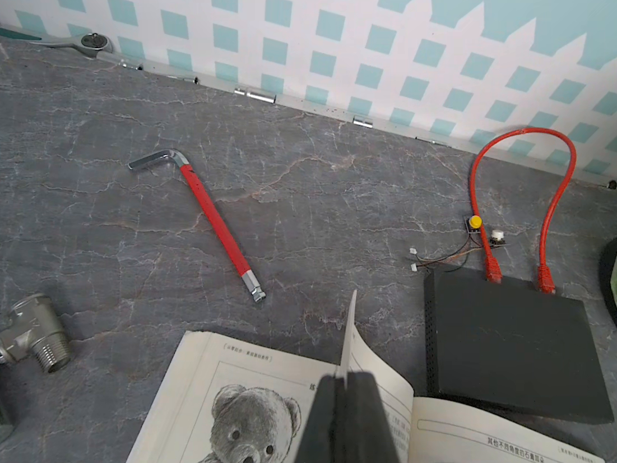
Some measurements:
**What distance separates point column 461, row 18 from the camera?
A: 37.5 cm B: 16.9 cm C: 25.2 cm**
A: 37.5 cm

**What distance separates point column 70, row 232 from the camera?
A: 105.8 cm B: 61.3 cm C: 35.6 cm**
C: 35.6 cm

**What distance separates point column 67, row 68 from the camera?
A: 43.9 cm B: 27.4 cm**
A: 43.9 cm

